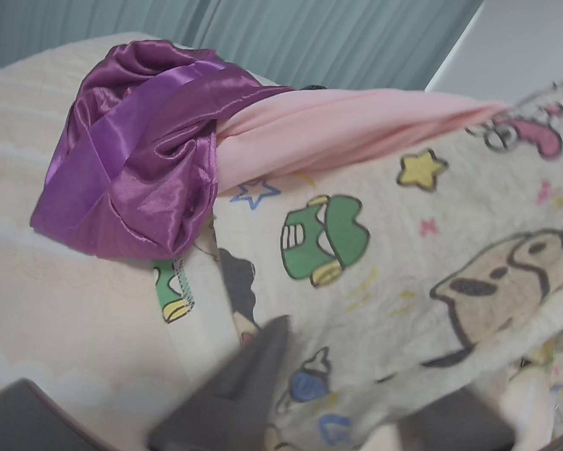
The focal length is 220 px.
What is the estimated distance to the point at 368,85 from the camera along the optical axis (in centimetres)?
138.3

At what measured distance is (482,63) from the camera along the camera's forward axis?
956 millimetres

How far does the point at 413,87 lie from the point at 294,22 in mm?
1140

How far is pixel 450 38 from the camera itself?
1096 mm

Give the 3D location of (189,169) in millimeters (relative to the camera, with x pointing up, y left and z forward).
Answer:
(30, 52, 120)

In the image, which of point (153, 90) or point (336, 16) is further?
point (336, 16)

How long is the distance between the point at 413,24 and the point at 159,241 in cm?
200.0

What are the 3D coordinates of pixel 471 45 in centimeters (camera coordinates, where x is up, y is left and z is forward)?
(147.5, -147.7, 100.5)

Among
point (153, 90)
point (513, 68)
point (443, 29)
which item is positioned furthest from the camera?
point (443, 29)

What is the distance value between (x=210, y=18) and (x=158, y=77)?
1.290 meters

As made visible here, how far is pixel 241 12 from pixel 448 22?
1632mm

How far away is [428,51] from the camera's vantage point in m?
1.207

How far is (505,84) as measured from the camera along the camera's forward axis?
2.721 ft

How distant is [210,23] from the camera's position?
0.912 m

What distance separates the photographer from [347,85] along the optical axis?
4.450ft

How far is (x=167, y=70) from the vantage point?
135mm

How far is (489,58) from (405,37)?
2.290 ft

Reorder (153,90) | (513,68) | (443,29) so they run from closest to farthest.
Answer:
(153,90), (513,68), (443,29)

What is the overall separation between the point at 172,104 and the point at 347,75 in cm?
161.7

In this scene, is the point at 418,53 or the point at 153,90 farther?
the point at 418,53

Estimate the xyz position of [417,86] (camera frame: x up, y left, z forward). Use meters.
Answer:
(1.195, -1.126, 1.434)

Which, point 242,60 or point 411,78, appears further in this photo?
point 411,78

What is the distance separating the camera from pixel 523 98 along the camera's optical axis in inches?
28.06
